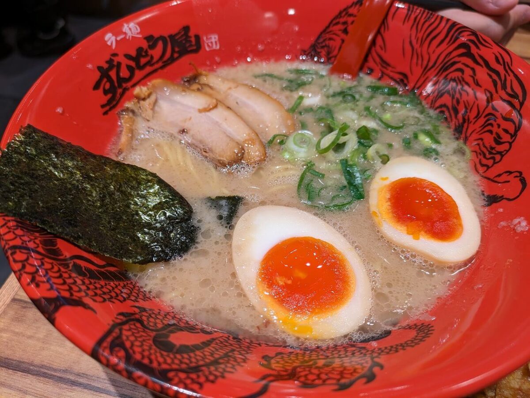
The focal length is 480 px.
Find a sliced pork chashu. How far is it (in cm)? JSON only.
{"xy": [196, 122], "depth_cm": 21.4}
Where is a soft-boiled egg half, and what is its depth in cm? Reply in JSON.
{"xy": [300, 272], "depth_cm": 16.2}
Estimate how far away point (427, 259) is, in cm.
17.4
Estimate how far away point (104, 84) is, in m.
0.207
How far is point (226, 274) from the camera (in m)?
0.173
